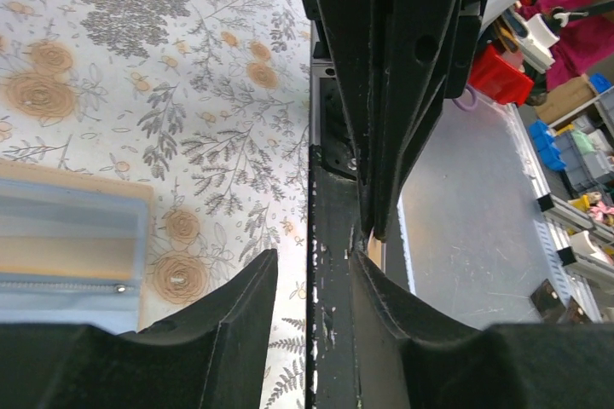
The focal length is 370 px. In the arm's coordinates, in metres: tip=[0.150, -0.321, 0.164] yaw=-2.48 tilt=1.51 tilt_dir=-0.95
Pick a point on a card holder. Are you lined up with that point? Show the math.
Card holder: pixel (52, 240)
Where the gripper would land if it went straight down: (202, 343)
Error right in the picture ≈ -0.107 m
Error up in the picture ≈ 0.044 m
Picture right, in the arm's axes = (cos(yaw), sin(yaw)) = (cos(-2.48), sin(-2.48)) = (-0.789, -0.614)
Picture up, in the arm's axes = (-sin(yaw), cos(yaw)) = (0.614, -0.789)
Move = error right * picture right + error up * picture up = -0.107 * (-0.789, -0.614) + 0.044 * (0.614, -0.789) = (0.111, 0.031) m
New position = tip + move = (0.150, -0.321) + (0.111, 0.031) = (0.261, -0.290) m
Length of the move = sqrt(0.111^2 + 0.031^2) = 0.115 m
Lined up (within 0.02 m)? 0.115 >= 0.02, so no
